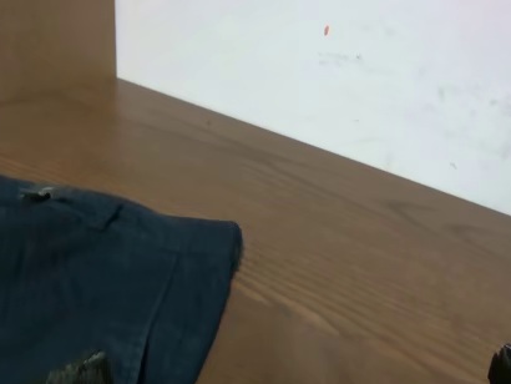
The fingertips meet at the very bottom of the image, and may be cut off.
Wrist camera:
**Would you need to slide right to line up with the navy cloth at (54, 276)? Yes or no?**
no

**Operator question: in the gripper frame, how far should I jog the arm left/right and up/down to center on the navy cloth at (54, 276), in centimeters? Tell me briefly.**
Shift 18.2cm left and 9.1cm down.

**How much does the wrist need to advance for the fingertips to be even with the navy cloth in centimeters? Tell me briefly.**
Roughly 17.7cm.

